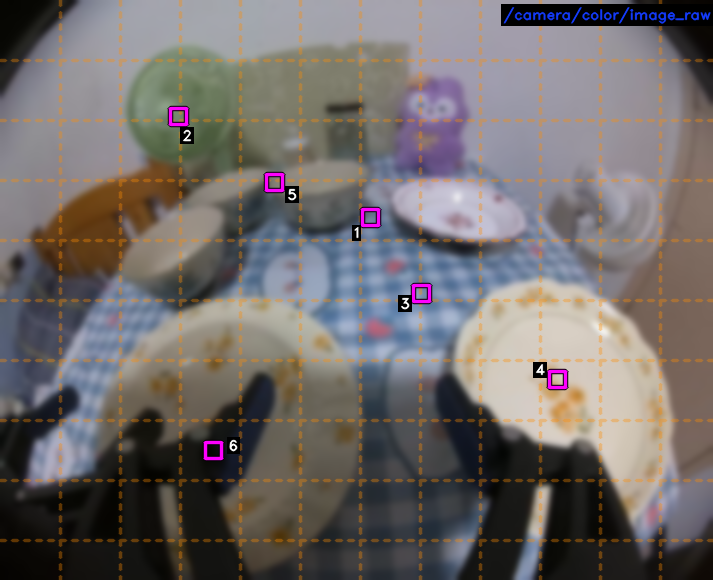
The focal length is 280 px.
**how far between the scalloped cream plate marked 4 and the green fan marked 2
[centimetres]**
55.4 cm

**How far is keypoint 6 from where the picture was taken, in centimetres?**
6.5 cm

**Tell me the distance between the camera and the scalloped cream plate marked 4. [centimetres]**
16.6 cm

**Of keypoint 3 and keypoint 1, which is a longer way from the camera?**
keypoint 1

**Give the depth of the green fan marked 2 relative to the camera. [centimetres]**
27.2 cm

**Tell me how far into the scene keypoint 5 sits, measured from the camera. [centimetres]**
31.0 cm

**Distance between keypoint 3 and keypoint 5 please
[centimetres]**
22.5 cm

